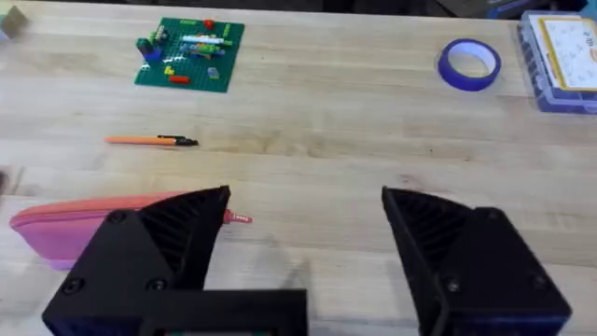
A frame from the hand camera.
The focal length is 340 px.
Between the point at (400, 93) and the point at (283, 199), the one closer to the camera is the point at (283, 199).
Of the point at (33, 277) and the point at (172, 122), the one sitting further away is the point at (172, 122).
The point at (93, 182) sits 507 mm from the camera.
